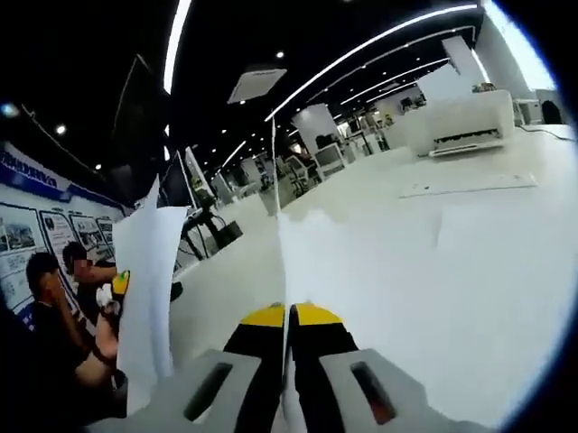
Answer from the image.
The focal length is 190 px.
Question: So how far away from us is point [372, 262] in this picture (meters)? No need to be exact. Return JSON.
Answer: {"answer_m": 0.20}

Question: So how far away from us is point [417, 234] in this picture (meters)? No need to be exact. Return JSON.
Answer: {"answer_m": 0.20}

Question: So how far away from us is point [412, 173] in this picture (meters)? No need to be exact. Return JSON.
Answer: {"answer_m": 0.39}

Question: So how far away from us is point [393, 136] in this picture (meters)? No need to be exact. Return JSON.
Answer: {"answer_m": 4.35}

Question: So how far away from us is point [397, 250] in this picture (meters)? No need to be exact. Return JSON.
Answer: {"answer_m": 0.20}

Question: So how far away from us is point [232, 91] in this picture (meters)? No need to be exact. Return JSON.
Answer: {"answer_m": 2.60}

